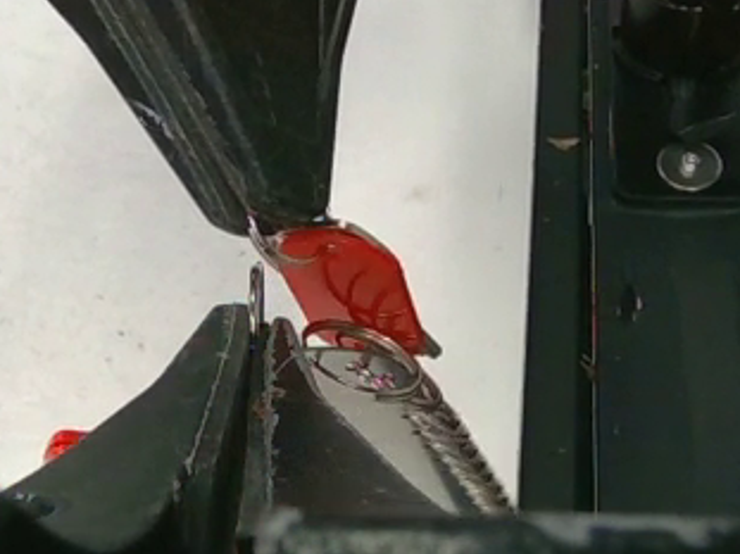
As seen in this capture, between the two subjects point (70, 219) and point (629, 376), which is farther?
point (70, 219)

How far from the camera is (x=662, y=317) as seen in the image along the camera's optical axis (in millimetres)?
449

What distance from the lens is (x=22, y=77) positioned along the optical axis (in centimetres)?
58.8

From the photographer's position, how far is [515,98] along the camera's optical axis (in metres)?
0.526

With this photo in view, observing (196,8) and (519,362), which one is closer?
(196,8)

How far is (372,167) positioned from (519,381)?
0.146 metres

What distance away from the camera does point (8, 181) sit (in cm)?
54.4

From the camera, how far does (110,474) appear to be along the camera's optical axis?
0.082 m

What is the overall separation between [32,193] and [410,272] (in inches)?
9.14

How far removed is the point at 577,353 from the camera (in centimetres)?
45.2

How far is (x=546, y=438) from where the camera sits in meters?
0.431

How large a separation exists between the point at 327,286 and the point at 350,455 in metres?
0.073

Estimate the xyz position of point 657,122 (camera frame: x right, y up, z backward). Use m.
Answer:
(0.148, 0.080, -0.493)

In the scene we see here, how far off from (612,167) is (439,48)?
129 mm

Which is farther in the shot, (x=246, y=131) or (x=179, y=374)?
(x=246, y=131)

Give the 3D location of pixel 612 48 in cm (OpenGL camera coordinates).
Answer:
(13.3, 12.6, -52.2)

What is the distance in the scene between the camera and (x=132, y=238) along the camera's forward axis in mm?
510
